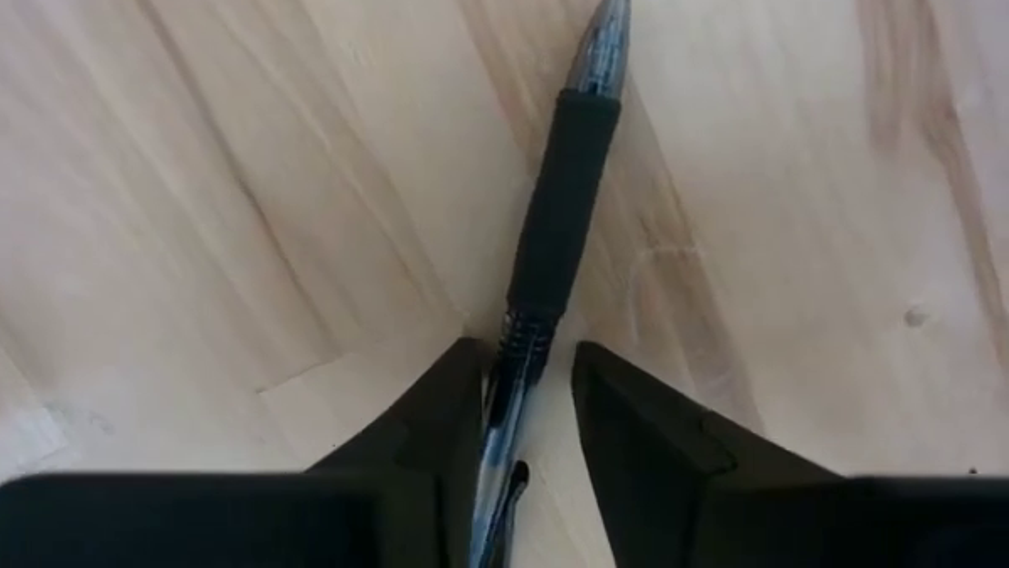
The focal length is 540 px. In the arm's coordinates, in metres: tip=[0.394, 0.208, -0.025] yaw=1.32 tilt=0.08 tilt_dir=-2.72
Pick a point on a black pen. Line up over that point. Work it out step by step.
Black pen: pixel (558, 199)
Spot straight below the gripper: (524, 359)
Error right in the picture ≈ 0.002 m
Error up in the picture ≈ 0.037 m
Picture right, in the arm's axes = (cos(yaw), sin(yaw)) = (cos(1.32), sin(1.32)) = (0.248, 0.969)
Picture up, in the arm's axes = (-sin(yaw), cos(yaw)) = (-0.969, 0.248)
Move = error right × picture right + error up × picture up = 0.002 × (0.248, 0.969) + 0.037 × (-0.969, 0.248) = (-0.035, 0.011) m
Goal = tip + move = (0.394, 0.208) + (-0.035, 0.011) = (0.359, 0.219) m
Length of the move = √((-0.035)² + 0.011²) = 0.037 m
Lined up to begin with (within 0.02 m)? 0.037 ≥ 0.02, so no
